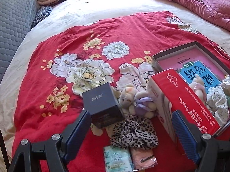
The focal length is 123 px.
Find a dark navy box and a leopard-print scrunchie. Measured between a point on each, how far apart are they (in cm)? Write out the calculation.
Dark navy box: pixel (103, 104), depth: about 25.2 cm
Leopard-print scrunchie: pixel (133, 133), depth: about 24.9 cm
Offset in the image plane: about 9.1 cm
Depth offset = 25.2 - 24.9 = 0.3 cm
Straight-line distance = sqrt(offset in the image plane^2 + depth offset^2) = sqrt(9.1^2 + 0.3^2) = 9.1 cm
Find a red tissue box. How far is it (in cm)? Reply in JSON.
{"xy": [185, 98], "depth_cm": 22.4}
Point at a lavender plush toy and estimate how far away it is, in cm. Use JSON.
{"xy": [143, 106], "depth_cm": 26.3}
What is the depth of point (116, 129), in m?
0.27
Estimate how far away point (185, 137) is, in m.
0.08
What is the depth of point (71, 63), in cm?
44.3
